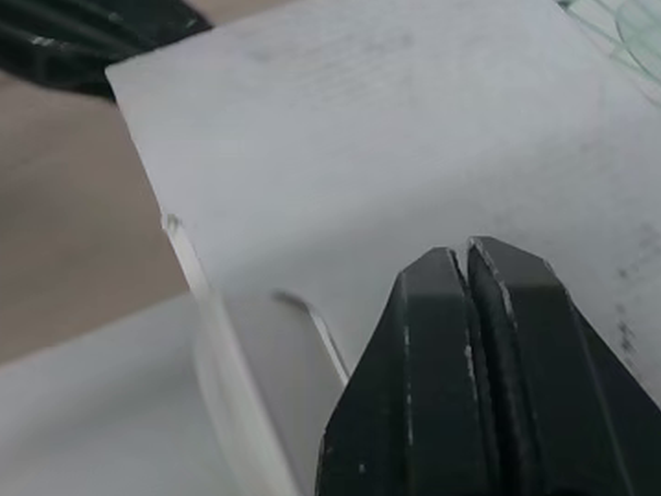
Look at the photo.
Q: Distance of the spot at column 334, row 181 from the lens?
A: Approx. 0.116 meters
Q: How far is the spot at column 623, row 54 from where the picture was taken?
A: Approx. 0.128 meters
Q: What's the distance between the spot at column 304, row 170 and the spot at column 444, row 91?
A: Approx. 0.028 meters
